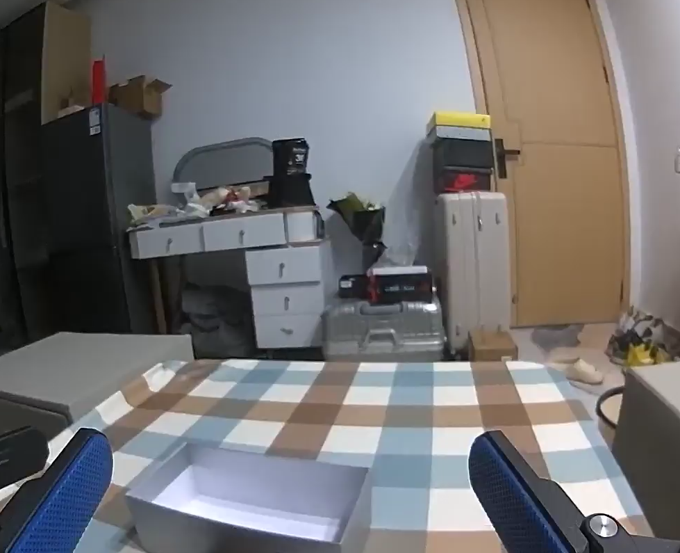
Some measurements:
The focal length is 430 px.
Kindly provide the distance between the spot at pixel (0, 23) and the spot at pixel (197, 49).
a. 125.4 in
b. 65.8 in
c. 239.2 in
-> b
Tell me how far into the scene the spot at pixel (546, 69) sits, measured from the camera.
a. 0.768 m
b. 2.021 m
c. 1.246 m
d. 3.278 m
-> b
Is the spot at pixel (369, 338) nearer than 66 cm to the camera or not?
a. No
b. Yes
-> a
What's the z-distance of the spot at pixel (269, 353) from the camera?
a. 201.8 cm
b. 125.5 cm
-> a
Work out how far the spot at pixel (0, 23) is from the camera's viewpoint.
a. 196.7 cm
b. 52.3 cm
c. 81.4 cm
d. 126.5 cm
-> a
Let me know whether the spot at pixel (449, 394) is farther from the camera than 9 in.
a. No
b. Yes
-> b
